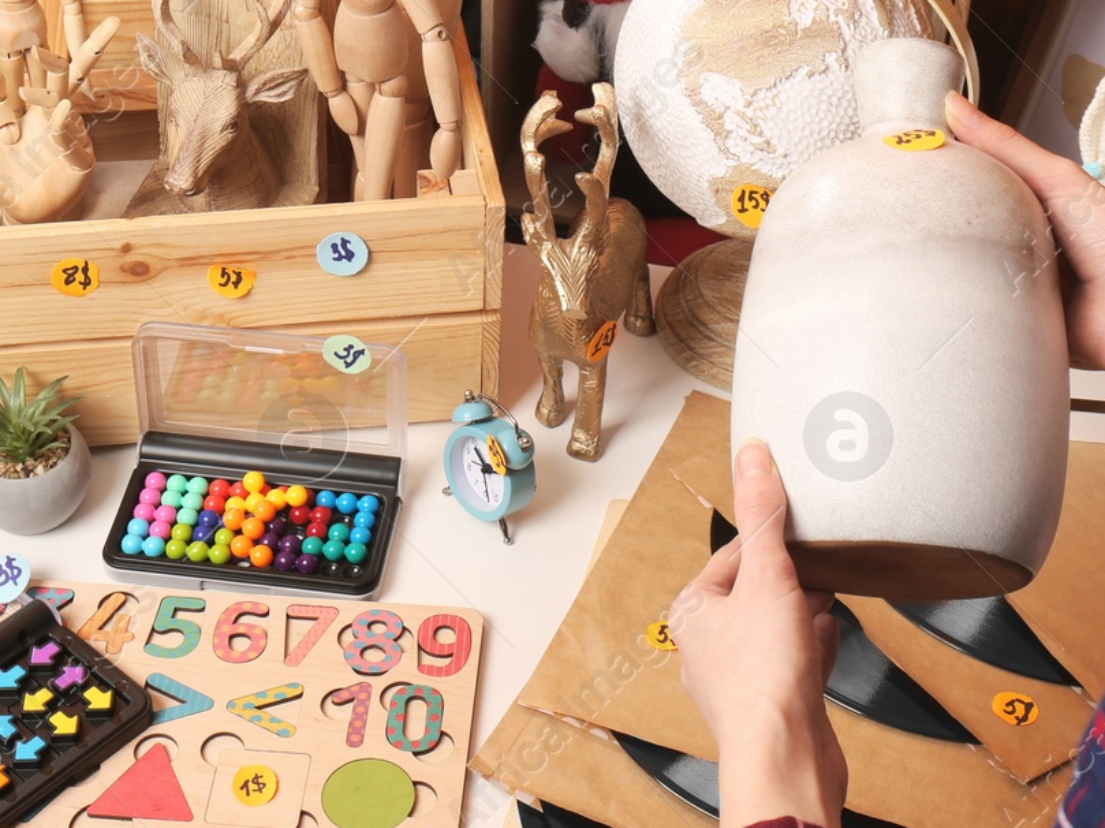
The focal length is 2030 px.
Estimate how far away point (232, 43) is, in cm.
150.0
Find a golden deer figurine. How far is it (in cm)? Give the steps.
Position in the image: (583, 271)
Endpoints: (588, 459), (593, 88)
Size in the image = √((593 − 588)² + (459 − 88)²) = 371 px
Actual size ≈ 25.9 cm
Distance = focal length × actual size ÷ size in the image = 2030 × 25.9 ÷ 371 = 141.7 cm
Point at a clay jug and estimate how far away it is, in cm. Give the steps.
Position in the image: (907, 350)
Endpoints: (889, 40), (921, 599)
Size in the image = √((921 − 889)² + (599 − 40)²) = 560 px
Actual size ≈ 29.9 cm
Distance = focal length × actual size ÷ size in the image = 2030 × 29.9 ÷ 560 = 108.4 cm
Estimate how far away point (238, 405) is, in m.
1.442
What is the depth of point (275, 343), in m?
1.424
